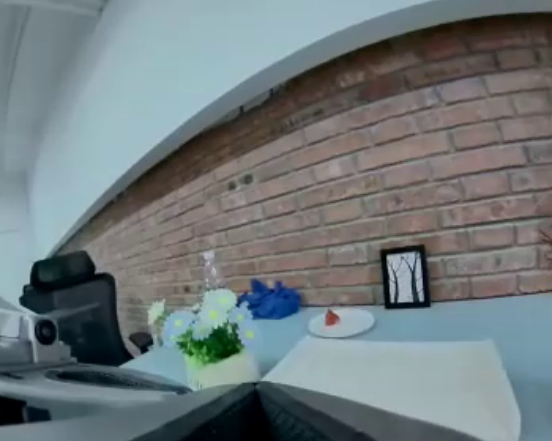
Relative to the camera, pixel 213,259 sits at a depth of 731 mm.
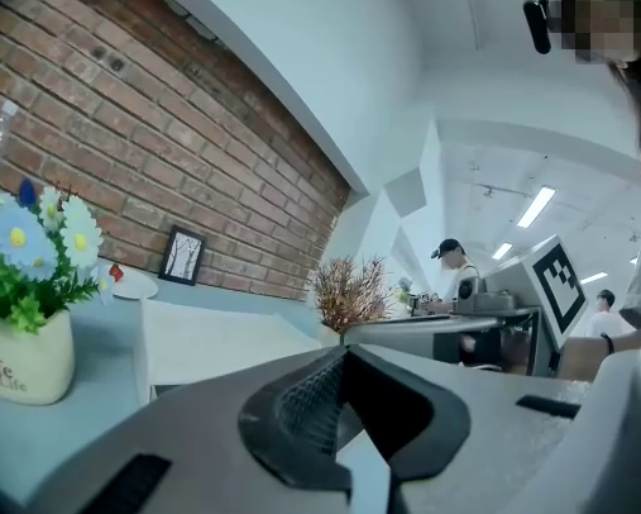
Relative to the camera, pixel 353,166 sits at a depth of 812 mm.
